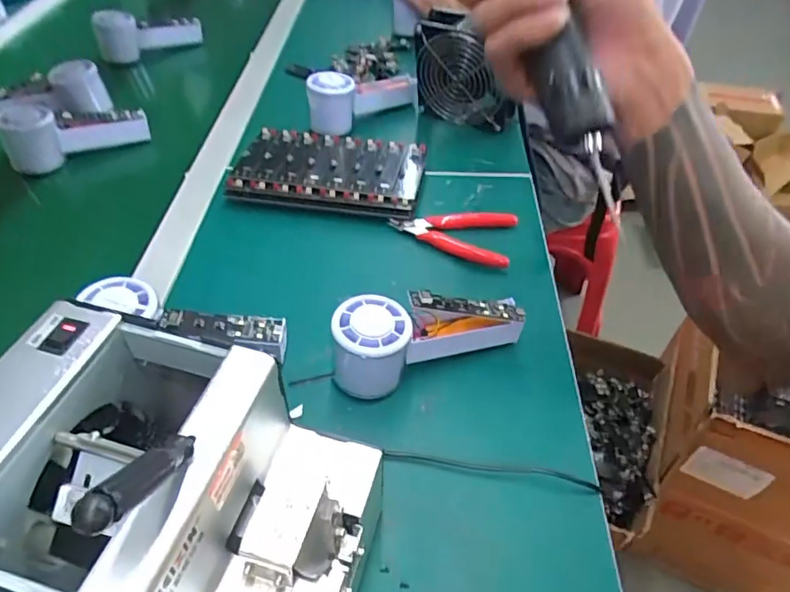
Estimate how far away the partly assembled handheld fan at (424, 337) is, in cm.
41.8
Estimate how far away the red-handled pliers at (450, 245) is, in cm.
53.4
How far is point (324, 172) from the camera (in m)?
0.566
